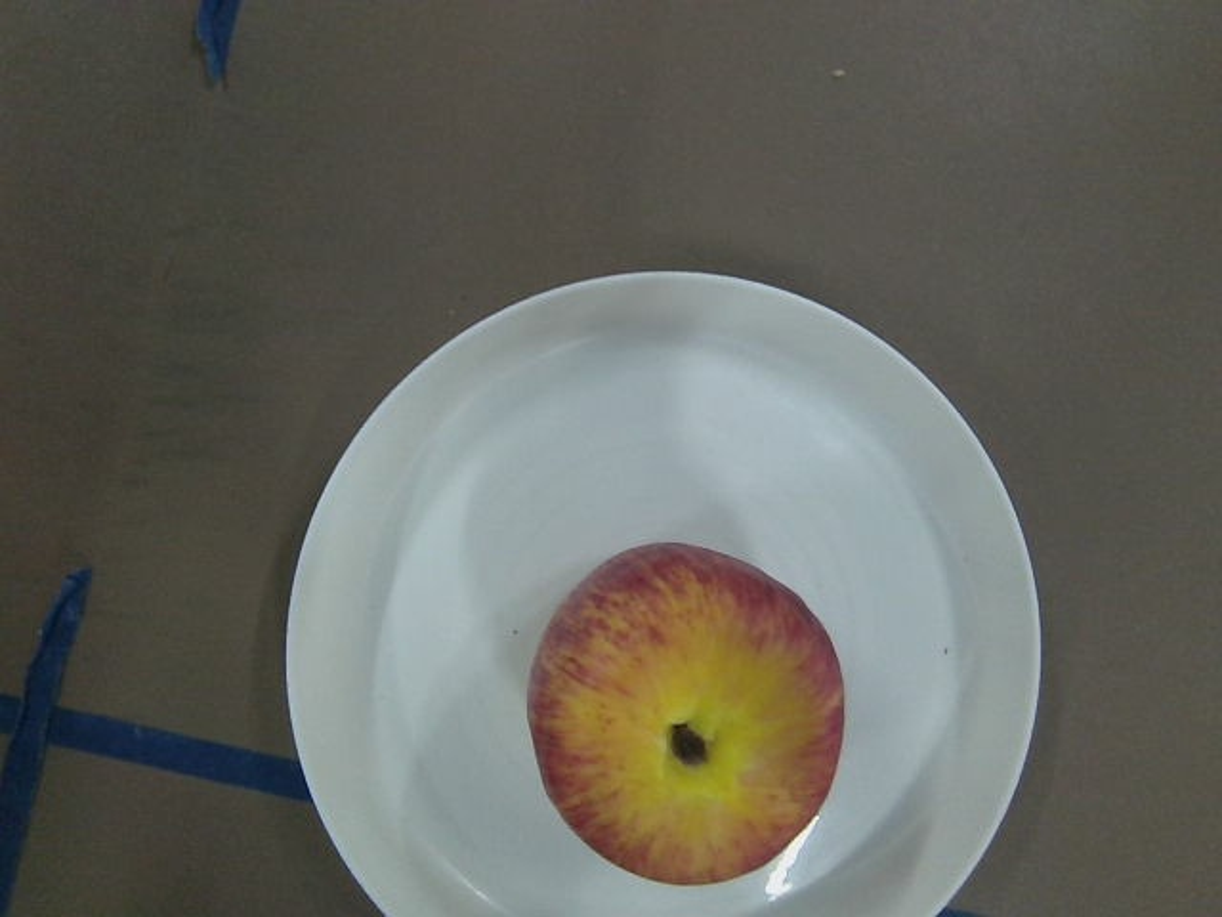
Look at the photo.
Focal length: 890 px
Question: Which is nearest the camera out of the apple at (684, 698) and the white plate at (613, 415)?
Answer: the apple

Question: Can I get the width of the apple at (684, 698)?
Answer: ~6.4 cm

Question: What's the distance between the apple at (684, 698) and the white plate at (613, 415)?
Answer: ~8.2 cm

